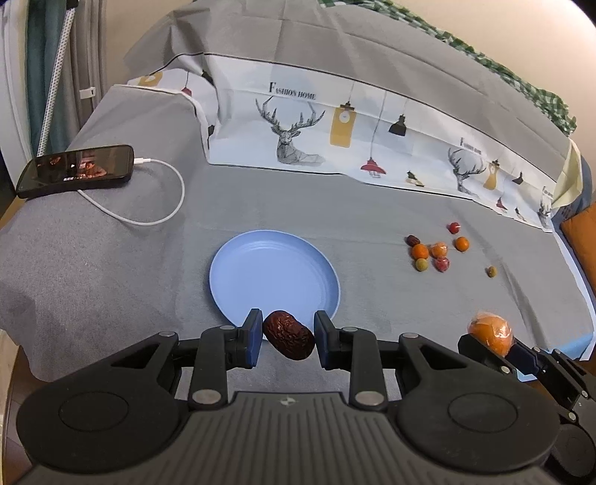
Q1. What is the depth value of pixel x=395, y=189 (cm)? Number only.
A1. 68.7

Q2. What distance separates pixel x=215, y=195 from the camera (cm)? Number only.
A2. 51.9

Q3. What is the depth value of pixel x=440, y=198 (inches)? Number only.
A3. 28.2

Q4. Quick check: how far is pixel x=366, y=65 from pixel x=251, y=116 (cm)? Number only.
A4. 33.5

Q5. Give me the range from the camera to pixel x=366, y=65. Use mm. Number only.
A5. 590

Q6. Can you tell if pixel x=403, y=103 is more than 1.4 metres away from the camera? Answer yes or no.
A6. No.

